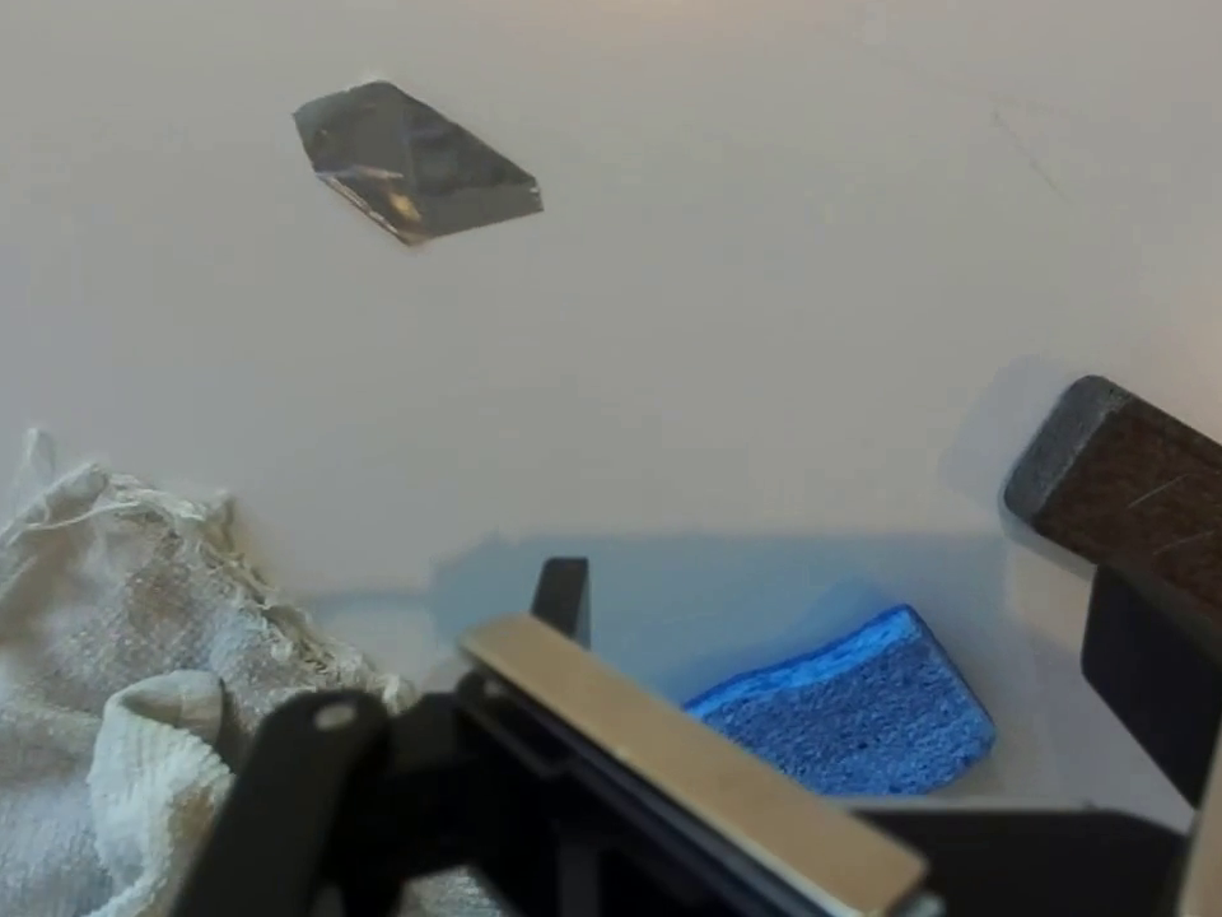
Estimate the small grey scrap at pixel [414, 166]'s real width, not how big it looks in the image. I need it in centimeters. Roughly 3.9 cm.
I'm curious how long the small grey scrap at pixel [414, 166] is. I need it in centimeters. My estimate is 6.3 cm.
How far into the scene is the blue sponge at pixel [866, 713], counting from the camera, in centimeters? It's about 32.4 cm away.
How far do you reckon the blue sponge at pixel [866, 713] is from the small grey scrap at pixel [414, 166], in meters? Straight line: 0.233 m.
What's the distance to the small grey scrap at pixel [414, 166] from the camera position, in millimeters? About 286 mm.
